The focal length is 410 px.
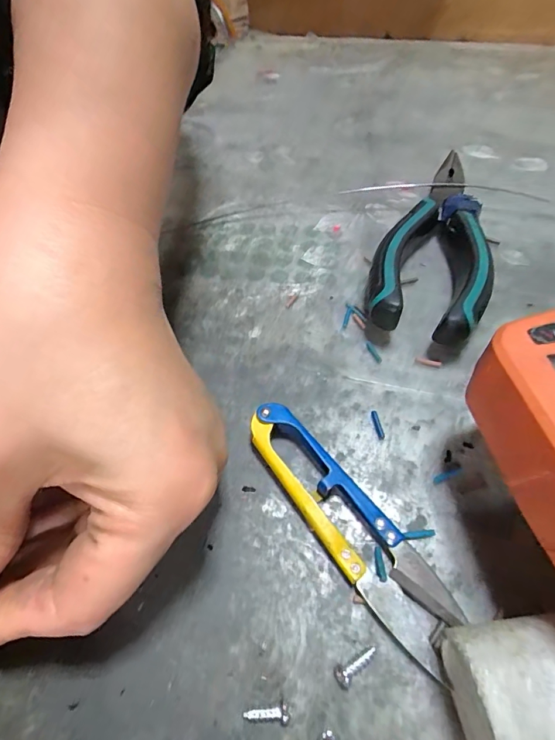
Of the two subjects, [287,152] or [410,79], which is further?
[410,79]

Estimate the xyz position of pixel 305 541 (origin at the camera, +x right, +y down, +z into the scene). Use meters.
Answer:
(0.010, 0.060, 0.142)

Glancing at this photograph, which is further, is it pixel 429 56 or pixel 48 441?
pixel 429 56

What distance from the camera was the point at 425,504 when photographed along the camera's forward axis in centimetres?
14.7

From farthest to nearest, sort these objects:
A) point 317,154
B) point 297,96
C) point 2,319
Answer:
point 297,96, point 317,154, point 2,319

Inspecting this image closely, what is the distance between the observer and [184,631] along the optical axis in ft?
0.426

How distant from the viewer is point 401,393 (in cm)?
17.5

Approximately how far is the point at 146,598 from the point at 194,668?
0.026 m

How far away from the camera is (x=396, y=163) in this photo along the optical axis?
0.276 m

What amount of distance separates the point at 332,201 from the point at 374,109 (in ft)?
0.409

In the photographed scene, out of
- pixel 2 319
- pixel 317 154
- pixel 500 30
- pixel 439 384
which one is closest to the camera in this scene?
pixel 2 319

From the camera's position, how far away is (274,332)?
19.8cm

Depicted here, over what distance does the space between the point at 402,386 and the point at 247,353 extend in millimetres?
72

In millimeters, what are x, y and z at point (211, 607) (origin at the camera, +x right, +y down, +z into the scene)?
(-22, 77, 133)

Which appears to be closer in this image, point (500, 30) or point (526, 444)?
point (526, 444)

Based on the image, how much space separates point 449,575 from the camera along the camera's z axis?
13.4cm

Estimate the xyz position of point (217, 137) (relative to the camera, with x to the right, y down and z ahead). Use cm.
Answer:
(-4.4, -17.3, 30.2)

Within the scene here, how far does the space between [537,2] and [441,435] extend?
16.62 inches

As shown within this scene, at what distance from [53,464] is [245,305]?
0.128 metres

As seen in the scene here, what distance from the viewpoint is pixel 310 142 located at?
0.303m

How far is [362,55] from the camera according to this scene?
1.231ft

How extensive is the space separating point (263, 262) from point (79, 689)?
0.635ft

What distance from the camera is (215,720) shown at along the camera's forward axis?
117 mm
